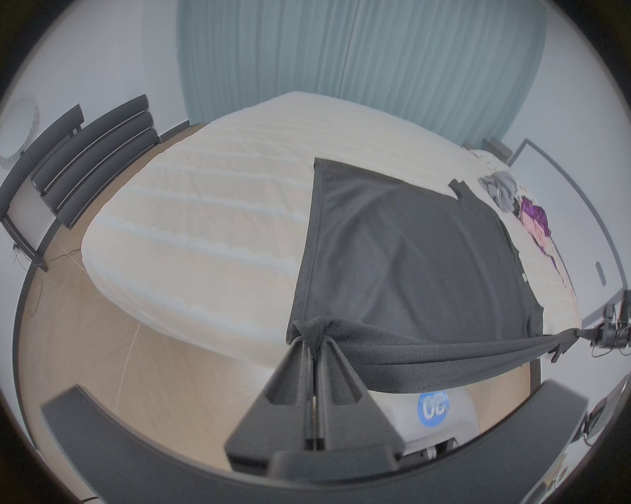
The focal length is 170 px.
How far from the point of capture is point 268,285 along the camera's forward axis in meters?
0.178

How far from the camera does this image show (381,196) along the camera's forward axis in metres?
0.290

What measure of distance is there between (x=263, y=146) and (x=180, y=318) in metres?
0.375

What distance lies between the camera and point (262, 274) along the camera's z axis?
18.3 cm

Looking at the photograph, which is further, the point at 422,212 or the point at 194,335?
the point at 422,212

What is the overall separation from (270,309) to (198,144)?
42.9 cm

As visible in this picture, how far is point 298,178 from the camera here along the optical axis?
0.288 metres

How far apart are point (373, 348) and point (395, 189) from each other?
0.985 ft

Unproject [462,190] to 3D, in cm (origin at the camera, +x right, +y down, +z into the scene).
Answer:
(44.5, -18.6, 39.7)

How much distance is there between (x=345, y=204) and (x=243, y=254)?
0.166 meters

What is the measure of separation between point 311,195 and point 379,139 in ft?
1.410

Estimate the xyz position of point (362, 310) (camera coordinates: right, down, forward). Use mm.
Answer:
(52, 63, 174)

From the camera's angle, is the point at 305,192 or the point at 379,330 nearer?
the point at 379,330

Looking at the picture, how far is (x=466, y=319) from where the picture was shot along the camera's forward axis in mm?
184

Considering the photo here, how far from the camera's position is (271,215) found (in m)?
0.229

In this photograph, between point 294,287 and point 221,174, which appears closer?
point 294,287

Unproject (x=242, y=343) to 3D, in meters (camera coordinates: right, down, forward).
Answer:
(-0.078, 0.098, 0.160)

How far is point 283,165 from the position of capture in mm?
305

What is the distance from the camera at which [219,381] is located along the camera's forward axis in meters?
0.409

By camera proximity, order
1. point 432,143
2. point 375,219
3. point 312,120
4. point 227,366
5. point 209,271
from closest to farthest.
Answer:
point 209,271 → point 375,219 → point 227,366 → point 312,120 → point 432,143

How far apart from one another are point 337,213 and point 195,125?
255.3cm

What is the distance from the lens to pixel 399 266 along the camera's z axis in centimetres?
21.3

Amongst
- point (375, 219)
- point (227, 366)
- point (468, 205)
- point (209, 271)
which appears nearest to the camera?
point (209, 271)
